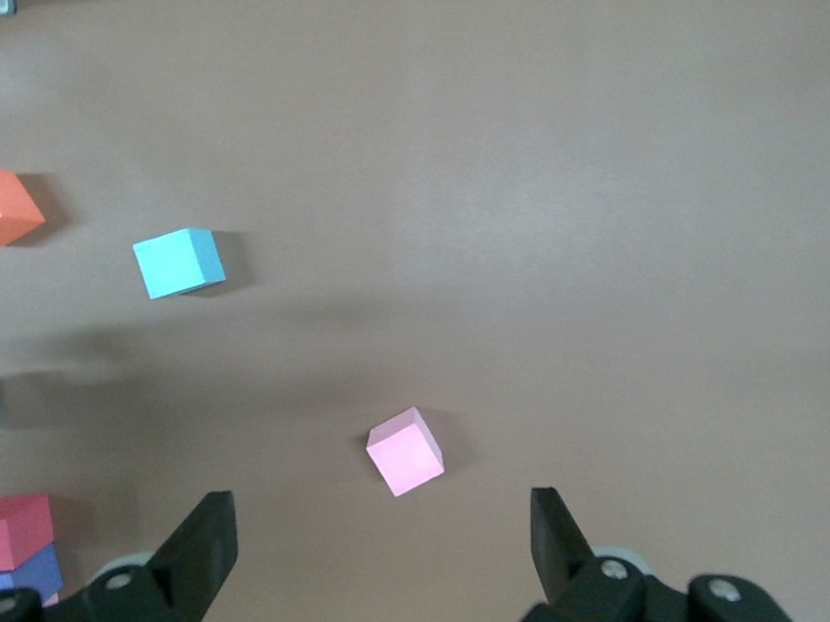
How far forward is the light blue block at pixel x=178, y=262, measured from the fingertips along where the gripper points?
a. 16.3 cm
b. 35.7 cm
b.
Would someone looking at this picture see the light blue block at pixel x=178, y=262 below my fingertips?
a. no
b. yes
a.
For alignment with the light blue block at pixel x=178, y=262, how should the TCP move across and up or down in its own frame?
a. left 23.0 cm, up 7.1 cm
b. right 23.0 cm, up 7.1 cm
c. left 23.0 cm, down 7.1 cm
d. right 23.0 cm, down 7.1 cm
a.
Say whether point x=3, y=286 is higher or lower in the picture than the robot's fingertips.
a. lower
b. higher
b.
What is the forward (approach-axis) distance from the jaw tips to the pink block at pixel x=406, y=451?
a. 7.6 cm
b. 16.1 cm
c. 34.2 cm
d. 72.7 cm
c.
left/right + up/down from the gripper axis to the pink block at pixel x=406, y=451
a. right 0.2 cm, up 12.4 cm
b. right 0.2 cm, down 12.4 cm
b.
